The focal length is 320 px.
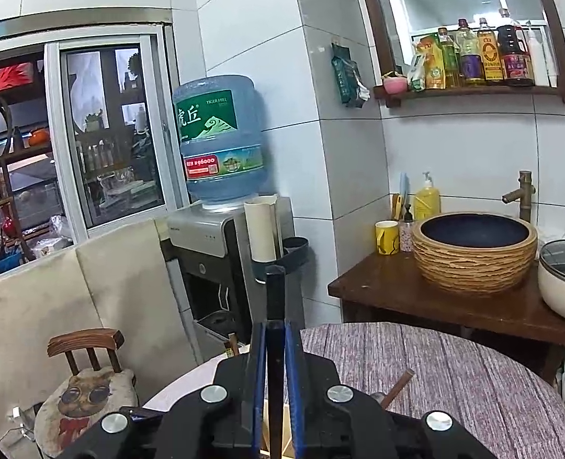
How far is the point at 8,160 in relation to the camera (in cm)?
77.6

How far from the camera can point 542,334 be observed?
0.52 meters

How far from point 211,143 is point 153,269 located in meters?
0.49

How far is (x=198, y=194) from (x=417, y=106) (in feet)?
2.72

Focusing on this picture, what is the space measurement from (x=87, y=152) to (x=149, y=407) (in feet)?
2.77

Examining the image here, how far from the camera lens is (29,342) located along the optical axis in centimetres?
71.9

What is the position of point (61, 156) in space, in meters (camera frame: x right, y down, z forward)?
(-0.685, -0.240, 0.818)

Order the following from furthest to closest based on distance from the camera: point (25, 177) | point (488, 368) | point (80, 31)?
point (25, 177), point (80, 31), point (488, 368)

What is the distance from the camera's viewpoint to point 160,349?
1081mm

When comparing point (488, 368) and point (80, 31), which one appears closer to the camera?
point (488, 368)

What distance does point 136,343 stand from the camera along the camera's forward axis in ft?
3.31

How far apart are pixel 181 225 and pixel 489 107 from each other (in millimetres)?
1093

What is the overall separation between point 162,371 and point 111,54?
120.1 cm

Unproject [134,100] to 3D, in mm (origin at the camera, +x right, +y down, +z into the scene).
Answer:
(-542, -486, 1035)

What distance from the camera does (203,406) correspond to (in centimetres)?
6.8

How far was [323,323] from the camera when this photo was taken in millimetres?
1107

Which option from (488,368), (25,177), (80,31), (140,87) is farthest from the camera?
(140,87)

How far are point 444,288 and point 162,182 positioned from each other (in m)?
0.98

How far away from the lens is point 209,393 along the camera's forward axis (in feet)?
0.24

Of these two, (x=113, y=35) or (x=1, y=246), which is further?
(x=113, y=35)

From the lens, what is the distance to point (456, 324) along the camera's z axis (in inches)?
26.70

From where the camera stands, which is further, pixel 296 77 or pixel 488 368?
pixel 296 77

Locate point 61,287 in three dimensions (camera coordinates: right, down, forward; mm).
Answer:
(-686, 168, 818)
